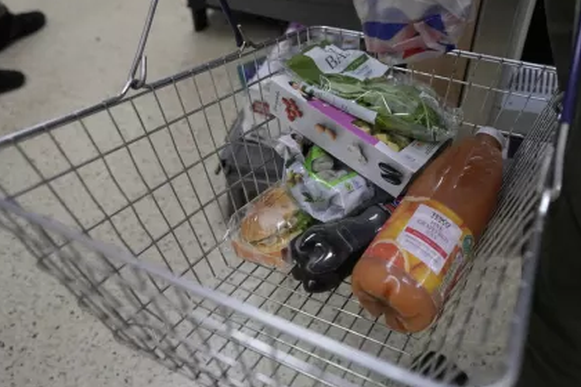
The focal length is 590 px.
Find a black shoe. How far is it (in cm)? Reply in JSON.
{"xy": [3, 32], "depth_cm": 158.7}
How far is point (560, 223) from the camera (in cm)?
51.4
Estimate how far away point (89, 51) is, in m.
1.595
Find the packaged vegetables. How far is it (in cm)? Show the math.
Location: (372, 93)
Opposite edges: (291, 57), (454, 130)
Span in the image = √((454 − 291)² + (130 − 57)²) = 179 px
True span ≈ 22.3 cm
Distance from the camera = focal length × true span / span in the image = 590 × 22.3 / 179 = 73.5 cm
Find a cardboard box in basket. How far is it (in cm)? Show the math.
Location: (346, 136)
Opposite edges: (263, 89), (414, 173)
Span in the image = √((414 − 263)² + (173 − 89)²) = 173 px
True span ≈ 20.5 cm
Distance from the camera = focal length × true span / span in the image = 590 × 20.5 / 173 = 69.9 cm
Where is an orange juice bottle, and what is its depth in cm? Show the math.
Location: (432, 234)
Opposite edges: (379, 315), (495, 130)
Span in the image = √((495 − 379)² + (315 − 130)²) = 218 px
True span ≈ 22.0 cm
Distance from the camera = focal length × true span / span in the image = 590 × 22.0 / 218 = 59.5 cm
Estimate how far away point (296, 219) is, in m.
0.717
